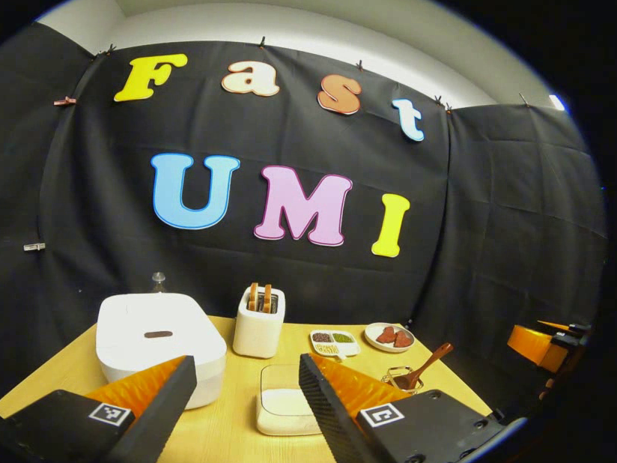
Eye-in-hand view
If you measured from the camera, how much farther would the toaster near <259, 324> be than the rice cooker near <154, 342>?
A) 16.7 cm B) 25.9 cm
B) 25.9 cm
Tell me how far into the scene the pale flat dish near <285, 410> sits, measured from the camera.
A) 22.8 cm B) 35.5 cm
B) 35.5 cm
distance the rice cooker near <154, 342> and the pale flat dish near <285, 410>
A) 132.6 cm B) 30.8 cm C) 63.9 cm
B) 30.8 cm
Guess how far the plate near <390, 338> is from the lens.
A) 37.7 cm B) 76.7 cm
B) 76.7 cm
What's the range from the camera to the divided grain tray near <334, 342>?
A) 170.7 cm B) 108.8 cm C) 267.9 cm D) 69.3 cm
D) 69.3 cm
In the actual world, the plate near <390, 338> is how far from the divided grain tray near <334, 342>?
A) 10.4 cm B) 23.8 cm C) 15.8 cm
B) 23.8 cm
Has the point at <297, 119> got more than 40 cm of space between it and the camera?
A) Yes B) No
A) Yes
Estimate how far the toaster near <259, 324> lies from the point at <140, 201> in the physical scene.
A) 62.1 cm B) 91.9 cm C) 28.4 cm D) 42.0 cm
A) 62.1 cm
